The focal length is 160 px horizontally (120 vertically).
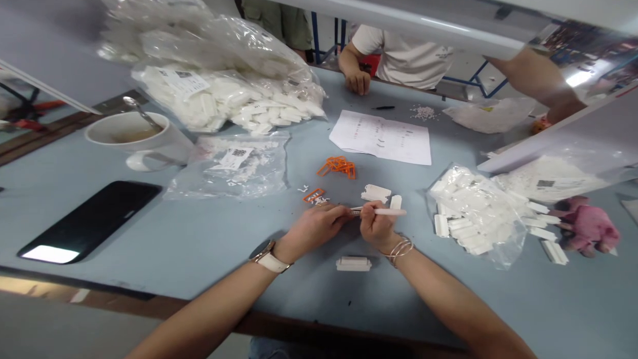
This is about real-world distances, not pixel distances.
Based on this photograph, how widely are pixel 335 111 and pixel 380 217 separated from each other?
473 millimetres

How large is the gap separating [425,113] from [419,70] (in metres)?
0.292

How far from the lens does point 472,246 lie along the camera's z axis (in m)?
0.261

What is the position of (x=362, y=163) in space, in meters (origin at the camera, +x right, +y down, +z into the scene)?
(0.112, -0.054, 0.404)

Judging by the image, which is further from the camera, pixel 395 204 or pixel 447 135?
pixel 447 135

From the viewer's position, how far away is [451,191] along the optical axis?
0.324 m

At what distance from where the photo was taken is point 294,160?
427mm

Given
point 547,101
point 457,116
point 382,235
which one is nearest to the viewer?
point 382,235

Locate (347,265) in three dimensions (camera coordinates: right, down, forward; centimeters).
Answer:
(4.8, 19.0, 27.5)

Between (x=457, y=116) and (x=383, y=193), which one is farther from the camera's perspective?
(x=457, y=116)

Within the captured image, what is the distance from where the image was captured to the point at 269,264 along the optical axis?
0.255m

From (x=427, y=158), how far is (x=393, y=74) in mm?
637

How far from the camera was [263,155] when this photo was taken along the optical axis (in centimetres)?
43.9

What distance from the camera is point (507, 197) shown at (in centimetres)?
28.6

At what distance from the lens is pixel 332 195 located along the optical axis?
367 mm

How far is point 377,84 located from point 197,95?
1.940ft

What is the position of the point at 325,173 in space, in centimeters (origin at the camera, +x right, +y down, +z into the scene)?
(1.7, -2.0, 40.0)

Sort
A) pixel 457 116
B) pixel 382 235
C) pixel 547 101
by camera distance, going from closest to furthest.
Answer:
pixel 382 235, pixel 547 101, pixel 457 116

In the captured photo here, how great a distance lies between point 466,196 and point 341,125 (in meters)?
0.412

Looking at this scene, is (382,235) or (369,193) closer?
(382,235)

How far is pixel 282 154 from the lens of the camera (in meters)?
0.432

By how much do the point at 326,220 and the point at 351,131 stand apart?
13.06 inches

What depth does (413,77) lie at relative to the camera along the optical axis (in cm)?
62.2
